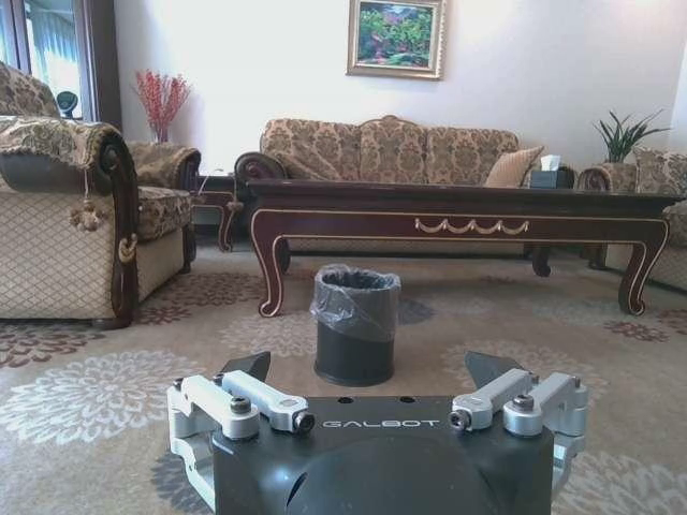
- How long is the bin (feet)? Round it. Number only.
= 1
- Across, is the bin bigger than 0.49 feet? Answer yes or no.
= Yes.
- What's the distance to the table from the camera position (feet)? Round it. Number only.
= 5
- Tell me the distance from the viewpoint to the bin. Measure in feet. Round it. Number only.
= 4
